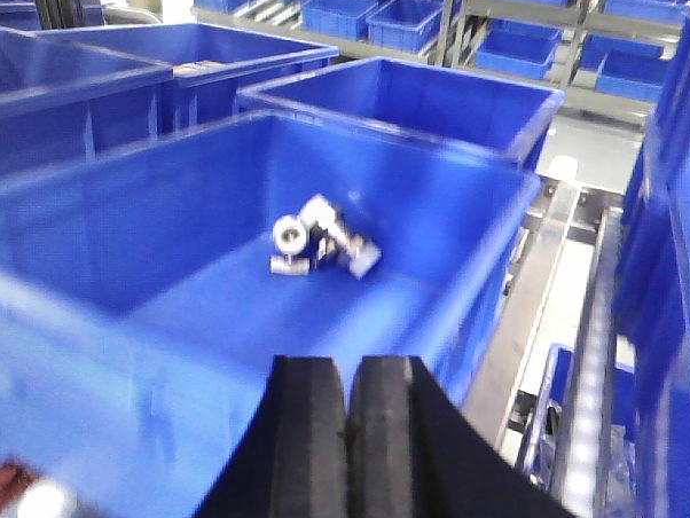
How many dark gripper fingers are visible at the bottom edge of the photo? Two
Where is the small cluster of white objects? Inside a large bin
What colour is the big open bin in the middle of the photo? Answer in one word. Blue
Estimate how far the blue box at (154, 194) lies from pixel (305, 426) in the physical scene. From pixel (305, 426) to the blue box at (154, 194) it is 0.449 metres.
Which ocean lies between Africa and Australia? The Indian Ocean lies between Africa and Australia.
